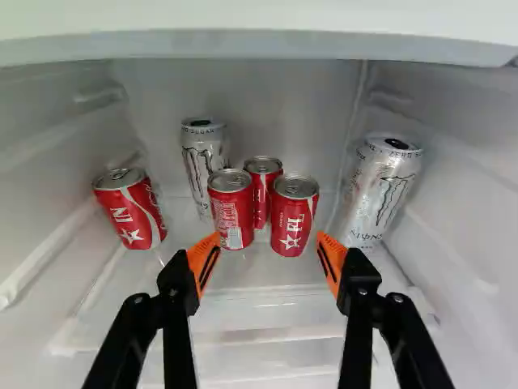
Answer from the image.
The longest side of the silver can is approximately 13.6 centimeters.
